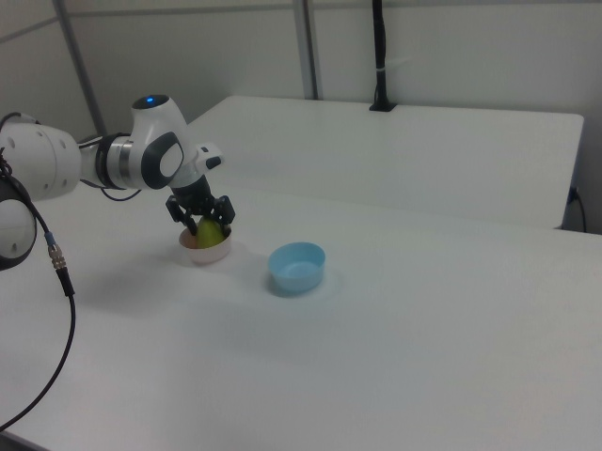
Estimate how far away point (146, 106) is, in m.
1.034
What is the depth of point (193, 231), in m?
1.291
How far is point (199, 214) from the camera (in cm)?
123.7
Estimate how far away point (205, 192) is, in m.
1.188
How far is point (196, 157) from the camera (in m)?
1.135
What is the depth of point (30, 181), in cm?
75.9
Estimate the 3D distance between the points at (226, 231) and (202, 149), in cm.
19.8
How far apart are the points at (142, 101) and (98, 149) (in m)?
0.122
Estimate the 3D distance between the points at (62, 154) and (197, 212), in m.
0.454
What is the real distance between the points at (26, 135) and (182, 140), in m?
0.360
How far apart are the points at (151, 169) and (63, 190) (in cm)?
20.5
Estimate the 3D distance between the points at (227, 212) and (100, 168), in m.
0.285
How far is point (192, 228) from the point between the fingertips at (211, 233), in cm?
4.3
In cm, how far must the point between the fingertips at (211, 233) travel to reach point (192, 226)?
4.5
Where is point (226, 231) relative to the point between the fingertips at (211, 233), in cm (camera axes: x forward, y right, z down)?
-2.9, 3.8, -0.5
